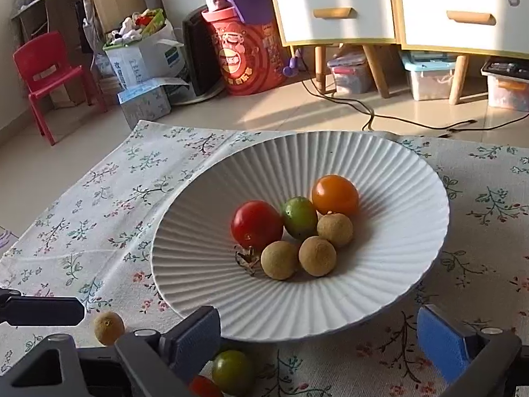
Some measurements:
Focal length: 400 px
What gripper opening do I need for the orange tomato at (335, 195)? [inches] Just the number. 1.4
nearer the camera? the orange tomato at (335, 195) or the green fruit at (234, 373) green fruit
